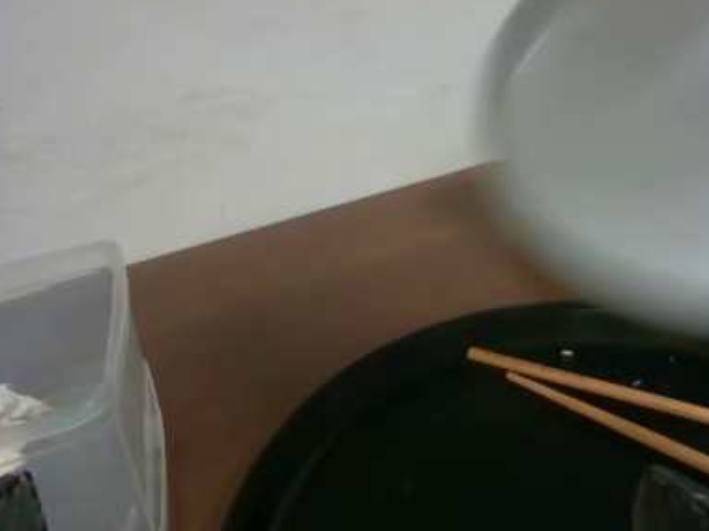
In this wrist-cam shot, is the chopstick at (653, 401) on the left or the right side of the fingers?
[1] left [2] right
2

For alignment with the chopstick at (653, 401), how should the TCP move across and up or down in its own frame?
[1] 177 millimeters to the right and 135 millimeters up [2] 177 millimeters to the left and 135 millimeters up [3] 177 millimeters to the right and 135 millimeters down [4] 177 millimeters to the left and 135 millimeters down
3

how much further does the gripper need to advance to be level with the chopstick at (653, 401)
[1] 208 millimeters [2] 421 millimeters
1

